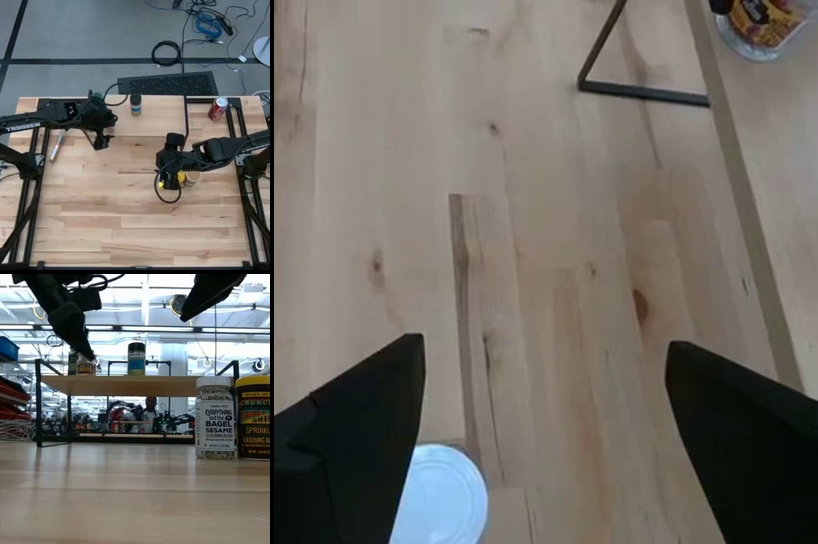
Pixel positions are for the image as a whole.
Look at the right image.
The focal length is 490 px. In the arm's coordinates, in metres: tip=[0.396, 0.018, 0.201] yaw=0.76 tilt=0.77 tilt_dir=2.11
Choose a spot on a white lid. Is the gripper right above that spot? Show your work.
White lid: pixel (440, 495)
Going straight down, the gripper lands at: (446, 432)
Offset right in the picture ≈ -0.013 m
Offset up in the picture ≈ -0.032 m
Picture right, in the arm's axes = (cos(yaw), sin(yaw)) = (cos(0.76), sin(0.76)) = (0.725, 0.689)
Picture up, in the arm's axes = (-sin(yaw), cos(yaw)) = (-0.689, 0.725)
Move = offset right × picture right + offset up × picture up = -0.013 × (0.725, 0.689) + (-0.032) × (-0.689, 0.725) = (0.013, -0.032) m
Target = tip + move = (0.396, 0.018) + (0.013, -0.032) = (0.409, -0.014) m
Length of the move = √(0.013² + (-0.032)²) = 0.035 m
Lined up (within 0.02 m)? 0.035 ≥ 0.02, so no
